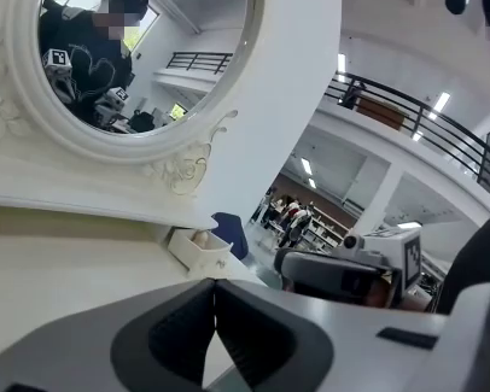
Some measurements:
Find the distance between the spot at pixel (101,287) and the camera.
211 mm
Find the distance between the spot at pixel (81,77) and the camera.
210 mm
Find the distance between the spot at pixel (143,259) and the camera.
335 mm
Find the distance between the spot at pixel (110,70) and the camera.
252 mm
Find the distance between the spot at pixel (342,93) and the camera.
2889 mm
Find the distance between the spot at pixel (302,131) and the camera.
1148 mm
